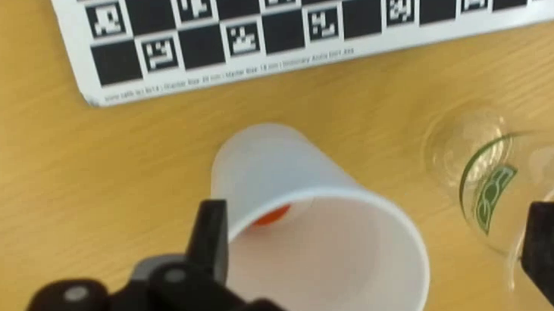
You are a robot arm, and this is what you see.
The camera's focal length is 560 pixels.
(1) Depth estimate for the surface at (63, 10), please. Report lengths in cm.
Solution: Depth: 24.2 centimetres.
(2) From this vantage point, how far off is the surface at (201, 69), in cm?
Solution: About 26.8 centimetres from the camera.
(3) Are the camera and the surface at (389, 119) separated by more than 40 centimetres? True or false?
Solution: False.
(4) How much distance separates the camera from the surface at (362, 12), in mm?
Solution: That's 272 millimetres.
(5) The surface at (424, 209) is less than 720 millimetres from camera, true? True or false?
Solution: True.
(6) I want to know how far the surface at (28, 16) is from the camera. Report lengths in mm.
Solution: Approximately 250 millimetres.
